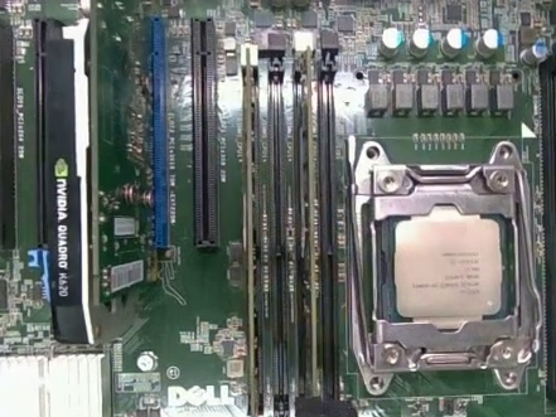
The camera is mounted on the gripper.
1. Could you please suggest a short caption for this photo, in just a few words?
Dell motherboard with Nvidia Quadro card
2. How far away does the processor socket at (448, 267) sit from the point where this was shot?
About 19.6 cm.
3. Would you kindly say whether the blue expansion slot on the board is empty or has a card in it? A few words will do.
It is empty
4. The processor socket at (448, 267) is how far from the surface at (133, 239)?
About 12.0 cm.
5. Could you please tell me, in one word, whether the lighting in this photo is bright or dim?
Bright
